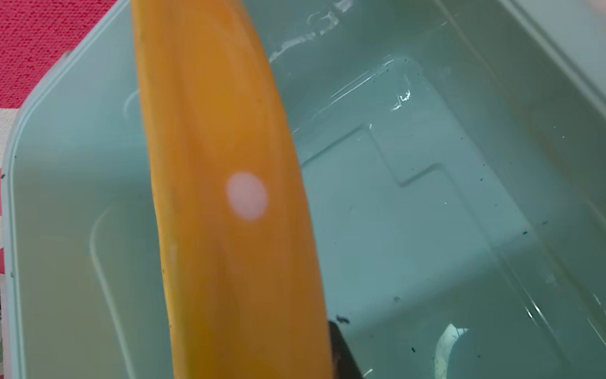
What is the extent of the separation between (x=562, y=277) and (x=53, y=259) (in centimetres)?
29.7

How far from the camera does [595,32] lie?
3.38 inches

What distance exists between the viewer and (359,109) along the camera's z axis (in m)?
0.304

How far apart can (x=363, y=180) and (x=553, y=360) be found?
15.0 cm

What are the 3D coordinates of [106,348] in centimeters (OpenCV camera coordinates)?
(-10.8, 8.0, 21.0)

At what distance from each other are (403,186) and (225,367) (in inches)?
9.66

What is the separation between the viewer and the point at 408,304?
0.927 ft

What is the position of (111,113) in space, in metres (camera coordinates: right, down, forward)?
(-0.126, -0.047, 0.231)

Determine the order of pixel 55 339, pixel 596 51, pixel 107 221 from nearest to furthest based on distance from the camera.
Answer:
pixel 596 51 → pixel 55 339 → pixel 107 221

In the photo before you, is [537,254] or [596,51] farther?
[537,254]

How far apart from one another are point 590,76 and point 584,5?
1.7cm

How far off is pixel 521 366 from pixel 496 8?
0.740 ft

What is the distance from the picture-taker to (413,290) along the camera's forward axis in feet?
0.923

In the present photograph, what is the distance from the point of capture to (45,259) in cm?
20.2

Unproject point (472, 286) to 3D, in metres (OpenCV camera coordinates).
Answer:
(0.110, 0.057, 0.266)

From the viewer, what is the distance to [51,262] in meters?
0.204

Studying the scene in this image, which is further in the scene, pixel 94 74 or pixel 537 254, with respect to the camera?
pixel 537 254

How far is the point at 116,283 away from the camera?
22.9 centimetres

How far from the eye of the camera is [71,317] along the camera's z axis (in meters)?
0.202

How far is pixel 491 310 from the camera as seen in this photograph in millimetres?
262

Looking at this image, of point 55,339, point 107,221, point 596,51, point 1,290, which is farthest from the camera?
point 1,290

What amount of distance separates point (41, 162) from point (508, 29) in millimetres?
245

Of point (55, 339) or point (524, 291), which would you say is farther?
point (524, 291)
